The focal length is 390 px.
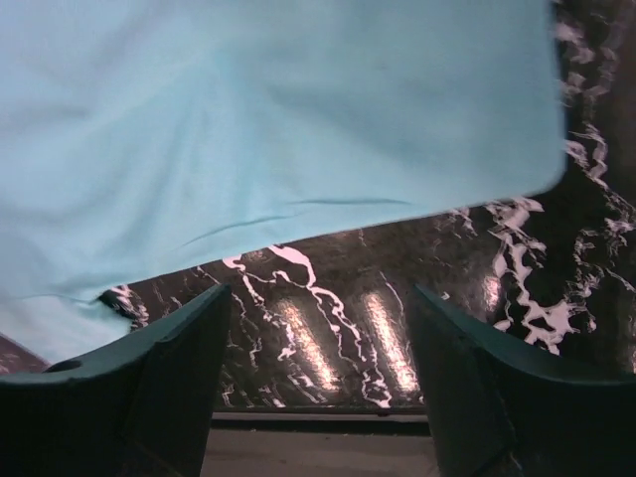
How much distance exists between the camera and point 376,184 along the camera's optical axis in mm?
214

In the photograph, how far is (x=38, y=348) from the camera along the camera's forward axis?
1.405ft

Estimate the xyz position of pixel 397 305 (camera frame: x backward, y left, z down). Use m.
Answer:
(-0.265, -0.051, 0.043)

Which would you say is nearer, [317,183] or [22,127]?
[317,183]

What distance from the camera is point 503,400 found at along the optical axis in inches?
2.85

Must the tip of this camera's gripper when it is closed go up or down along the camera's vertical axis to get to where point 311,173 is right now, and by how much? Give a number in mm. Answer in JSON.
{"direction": "up", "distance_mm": 58}

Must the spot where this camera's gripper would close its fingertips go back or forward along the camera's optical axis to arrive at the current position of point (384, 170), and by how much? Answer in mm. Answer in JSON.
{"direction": "forward", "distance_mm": 59}

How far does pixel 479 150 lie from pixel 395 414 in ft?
0.818

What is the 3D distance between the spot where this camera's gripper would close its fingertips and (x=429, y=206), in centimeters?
9.8

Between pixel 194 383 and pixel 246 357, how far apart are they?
9.60 inches

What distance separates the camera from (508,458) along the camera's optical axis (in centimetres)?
7.2

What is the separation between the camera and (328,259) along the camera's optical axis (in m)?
0.255

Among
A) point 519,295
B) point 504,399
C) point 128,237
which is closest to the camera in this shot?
point 504,399

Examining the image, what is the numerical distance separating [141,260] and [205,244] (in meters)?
0.065

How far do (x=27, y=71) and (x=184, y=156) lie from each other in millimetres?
102

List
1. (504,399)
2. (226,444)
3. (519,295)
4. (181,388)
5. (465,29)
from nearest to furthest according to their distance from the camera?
(504,399)
(181,388)
(465,29)
(519,295)
(226,444)

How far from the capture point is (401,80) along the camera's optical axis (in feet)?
0.590

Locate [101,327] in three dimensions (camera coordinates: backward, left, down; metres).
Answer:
(-0.370, 0.211, 0.081)

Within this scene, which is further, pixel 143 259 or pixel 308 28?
pixel 143 259

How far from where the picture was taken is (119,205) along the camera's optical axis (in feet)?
0.885

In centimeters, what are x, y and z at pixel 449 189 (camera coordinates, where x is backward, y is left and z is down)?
(-20.6, -6.8, -2.8)

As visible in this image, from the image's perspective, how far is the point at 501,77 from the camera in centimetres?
17.0

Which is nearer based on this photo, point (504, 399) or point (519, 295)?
point (504, 399)

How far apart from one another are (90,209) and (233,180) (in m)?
0.122

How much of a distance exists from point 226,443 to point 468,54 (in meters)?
0.464

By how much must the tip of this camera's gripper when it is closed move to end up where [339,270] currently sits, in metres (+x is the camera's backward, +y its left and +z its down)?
(-0.109, -0.013, -0.001)

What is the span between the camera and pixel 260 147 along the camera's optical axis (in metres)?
0.216
